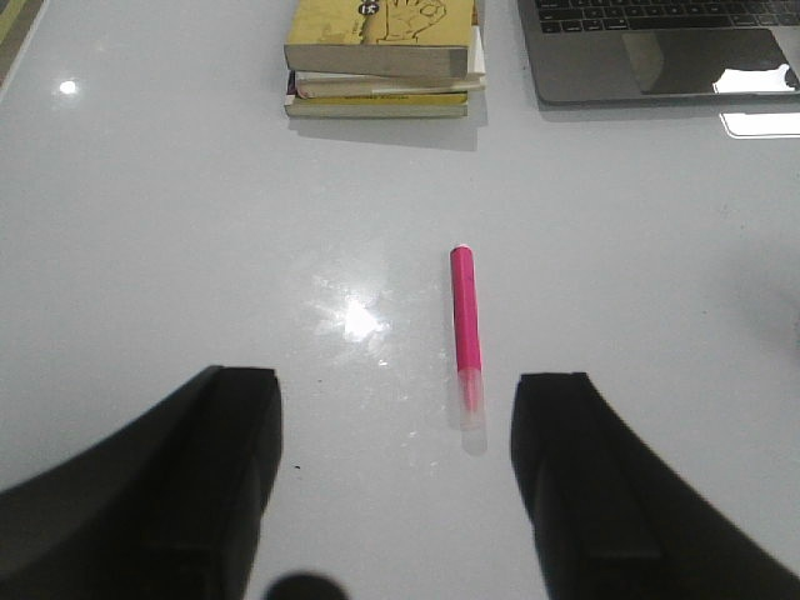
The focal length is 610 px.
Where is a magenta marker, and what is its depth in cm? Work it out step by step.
Location: (463, 268)
Opposite edges: (460, 245), (473, 427)
Size in pixels = √((473 - 460)² + (427 - 245)²) = 182 px
Physical size ≈ 12.4 cm
Distance from the camera = focal length × physical size / size in pixels = 610 × 12.4 / 182 = 41.6 cm
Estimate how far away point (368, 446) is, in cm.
36.6
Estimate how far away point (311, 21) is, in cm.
49.5
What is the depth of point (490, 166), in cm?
49.1
